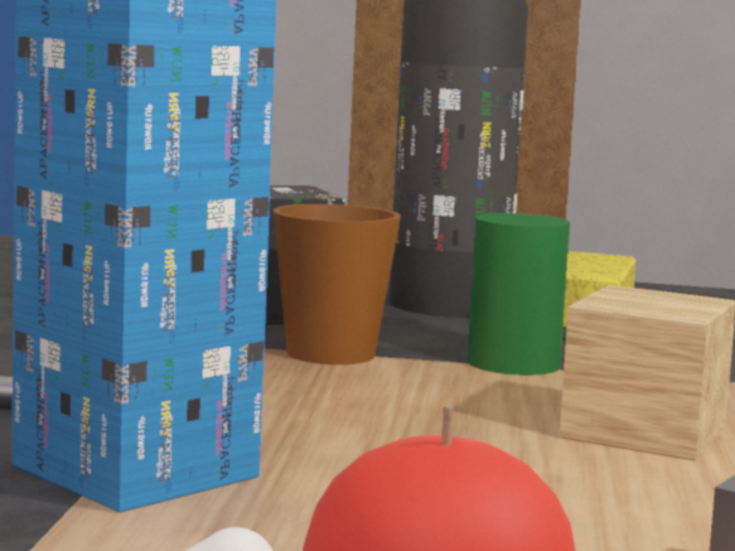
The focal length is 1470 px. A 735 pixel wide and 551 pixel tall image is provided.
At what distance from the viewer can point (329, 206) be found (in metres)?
0.790

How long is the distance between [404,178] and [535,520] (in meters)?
0.535

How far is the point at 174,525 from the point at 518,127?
44.8cm

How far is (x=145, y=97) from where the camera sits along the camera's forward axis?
0.497m

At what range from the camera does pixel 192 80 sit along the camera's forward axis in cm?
51.1

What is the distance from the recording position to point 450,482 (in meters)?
0.368

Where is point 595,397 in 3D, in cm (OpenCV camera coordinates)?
(9.7, 5.2, 62.9)

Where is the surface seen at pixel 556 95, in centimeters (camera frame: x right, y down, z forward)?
(33.6, -32.1, 261.4)

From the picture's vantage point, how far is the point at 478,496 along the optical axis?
1.199 feet

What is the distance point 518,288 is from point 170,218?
0.270 metres

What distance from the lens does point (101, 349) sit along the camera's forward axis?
51.6 cm

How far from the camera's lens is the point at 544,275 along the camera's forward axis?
74.1 centimetres

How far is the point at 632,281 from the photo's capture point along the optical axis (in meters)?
0.893

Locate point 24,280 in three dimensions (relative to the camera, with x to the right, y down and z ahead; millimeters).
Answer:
(-128, 2, 546)

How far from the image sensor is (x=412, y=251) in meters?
0.889

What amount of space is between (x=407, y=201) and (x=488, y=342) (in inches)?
6.41
